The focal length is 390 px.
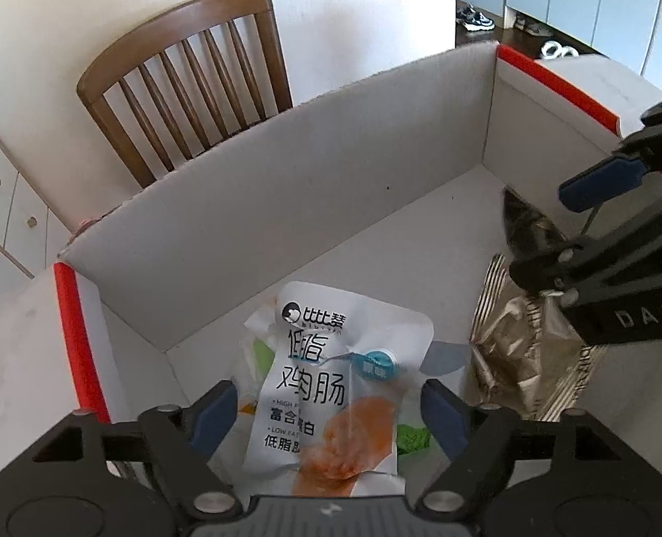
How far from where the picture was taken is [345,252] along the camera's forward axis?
254 mm

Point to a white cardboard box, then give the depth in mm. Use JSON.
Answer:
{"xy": [281, 197], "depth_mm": 201}

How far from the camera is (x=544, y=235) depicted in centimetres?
15.6

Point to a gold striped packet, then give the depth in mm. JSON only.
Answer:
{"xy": [521, 364], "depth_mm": 156}

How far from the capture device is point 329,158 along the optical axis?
20.1 cm

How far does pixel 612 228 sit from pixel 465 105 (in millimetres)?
121

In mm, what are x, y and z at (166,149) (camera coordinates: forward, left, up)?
(823, 380, 282)

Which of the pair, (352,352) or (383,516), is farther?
(352,352)

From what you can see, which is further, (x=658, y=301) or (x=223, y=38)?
(x=223, y=38)

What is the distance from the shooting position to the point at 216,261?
0.20 m

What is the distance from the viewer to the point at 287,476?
144 mm

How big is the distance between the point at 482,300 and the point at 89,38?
0.87 metres

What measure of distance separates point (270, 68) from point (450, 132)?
738 mm

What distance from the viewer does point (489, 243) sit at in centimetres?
24.5

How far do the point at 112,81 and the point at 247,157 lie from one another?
0.66 metres

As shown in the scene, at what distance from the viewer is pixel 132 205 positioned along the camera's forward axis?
0.16m

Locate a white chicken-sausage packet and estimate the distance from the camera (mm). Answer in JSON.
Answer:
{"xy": [328, 390], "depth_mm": 148}

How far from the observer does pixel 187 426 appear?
0.09 metres

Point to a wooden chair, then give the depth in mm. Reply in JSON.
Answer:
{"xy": [188, 77], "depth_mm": 759}

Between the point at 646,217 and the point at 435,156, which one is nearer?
the point at 646,217

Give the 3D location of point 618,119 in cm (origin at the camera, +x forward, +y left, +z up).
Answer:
(15.4, -15.1, 8.2)
